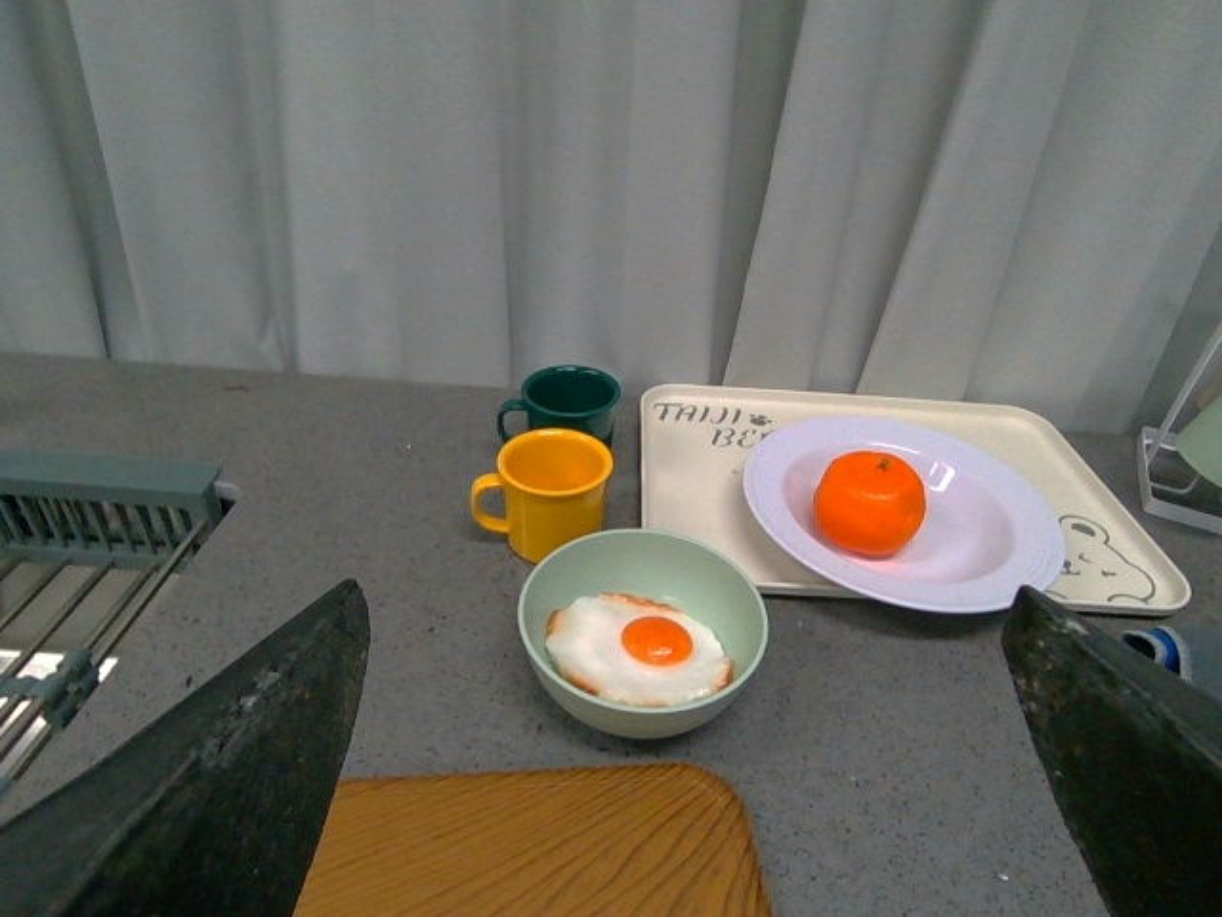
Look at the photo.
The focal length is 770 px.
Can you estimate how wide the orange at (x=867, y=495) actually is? 7.3 centimetres
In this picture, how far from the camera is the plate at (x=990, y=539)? 56.5 centimetres
